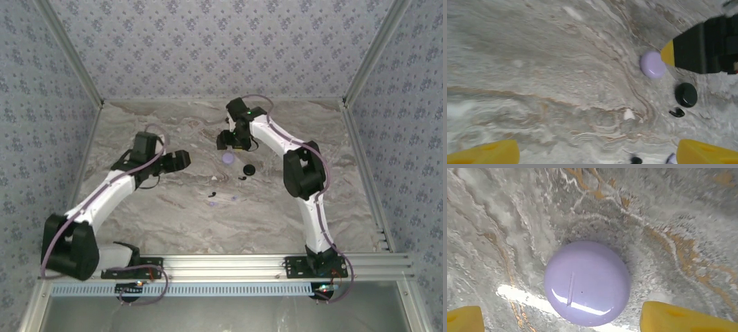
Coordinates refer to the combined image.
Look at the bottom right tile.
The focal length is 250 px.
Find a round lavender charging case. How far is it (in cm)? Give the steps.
Pixel: (588, 283)
Edge pixels: (545, 270), (629, 297)
Apparent size = sqrt((629 - 545)^2 + (297 - 270)^2) = 88 px
True size ≈ 4.9 cm
Depth = focal length * true size / apparent size = 250 * 4.9 / 88 = 13.9 cm
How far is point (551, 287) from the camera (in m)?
0.141
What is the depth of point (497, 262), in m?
0.173
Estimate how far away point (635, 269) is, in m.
0.144
